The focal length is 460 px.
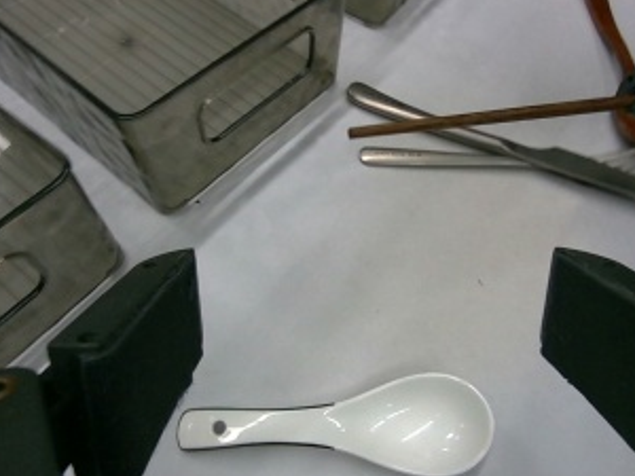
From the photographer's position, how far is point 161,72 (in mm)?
307

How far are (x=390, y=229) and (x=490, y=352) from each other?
84 mm

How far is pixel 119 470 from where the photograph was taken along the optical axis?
69mm

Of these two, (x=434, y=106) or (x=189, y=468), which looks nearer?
(x=189, y=468)

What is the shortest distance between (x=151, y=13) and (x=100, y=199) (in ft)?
0.525

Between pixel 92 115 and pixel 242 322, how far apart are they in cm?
11.8

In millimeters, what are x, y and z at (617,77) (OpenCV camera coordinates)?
(223, -120, 331)

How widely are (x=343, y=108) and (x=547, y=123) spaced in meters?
0.138

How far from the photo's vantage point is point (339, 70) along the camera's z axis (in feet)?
1.049

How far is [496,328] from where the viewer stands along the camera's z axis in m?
0.233

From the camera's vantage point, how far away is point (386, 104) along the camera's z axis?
296 mm

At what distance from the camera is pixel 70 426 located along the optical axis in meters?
0.066

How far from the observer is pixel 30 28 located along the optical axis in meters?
0.322

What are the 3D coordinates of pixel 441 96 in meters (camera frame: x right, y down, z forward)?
(0.085, -0.097, 0.312)

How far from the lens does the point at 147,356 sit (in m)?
0.075

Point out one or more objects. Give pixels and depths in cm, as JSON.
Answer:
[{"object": "steel knife", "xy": [566, 163], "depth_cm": 27.7}, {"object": "white ceramic spoon", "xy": [363, 424], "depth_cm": 20.0}, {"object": "brown wooden spoon", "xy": [617, 41], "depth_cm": 33.9}]

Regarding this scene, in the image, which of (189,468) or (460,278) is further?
(460,278)
